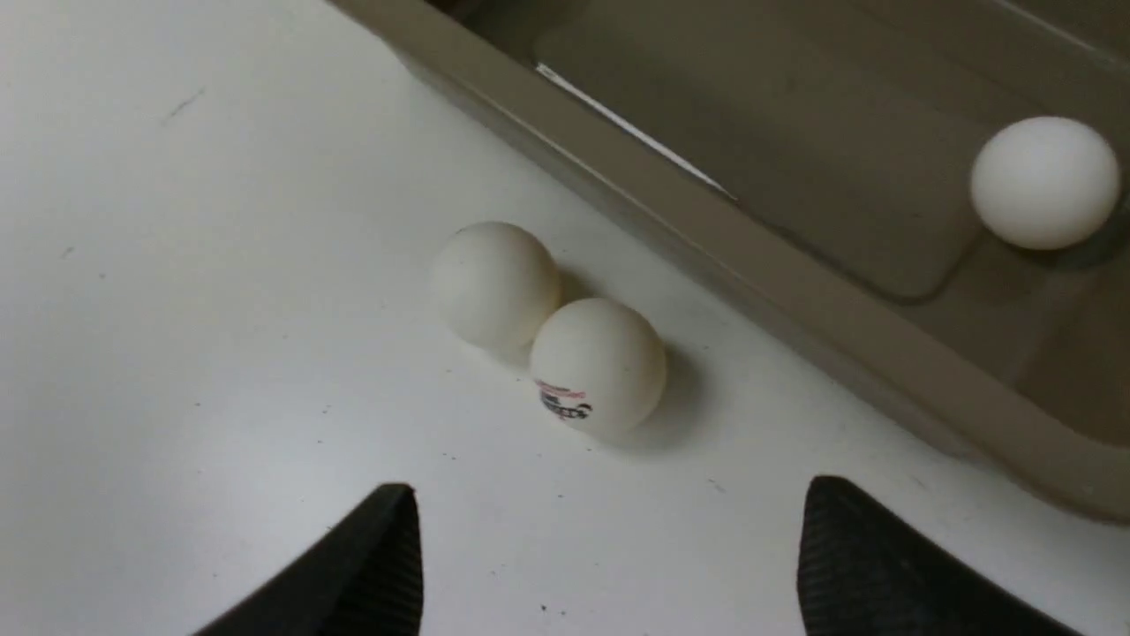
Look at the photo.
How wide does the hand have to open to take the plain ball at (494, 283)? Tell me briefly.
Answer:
Probably around 3.9 cm.
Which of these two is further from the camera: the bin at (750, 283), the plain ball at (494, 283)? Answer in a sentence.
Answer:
It would be the plain ball.
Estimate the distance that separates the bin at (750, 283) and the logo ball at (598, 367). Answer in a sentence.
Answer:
It comes to 6.3 cm.
